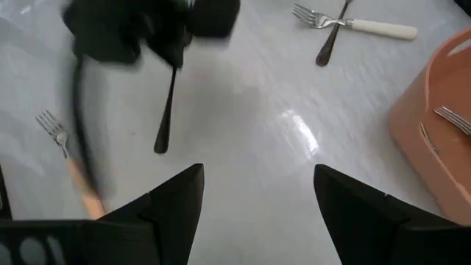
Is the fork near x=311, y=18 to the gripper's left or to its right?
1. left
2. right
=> 2. right
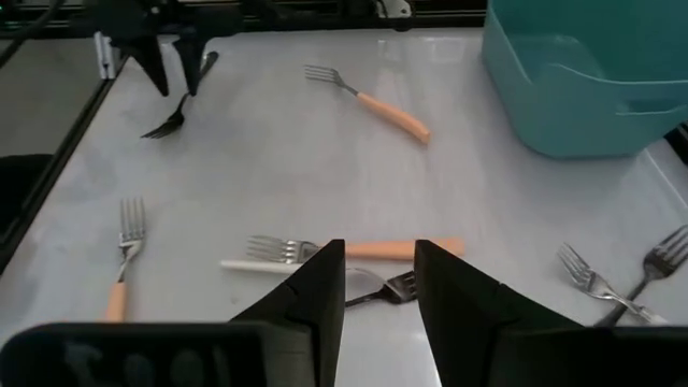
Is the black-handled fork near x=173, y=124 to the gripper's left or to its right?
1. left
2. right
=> 1. left
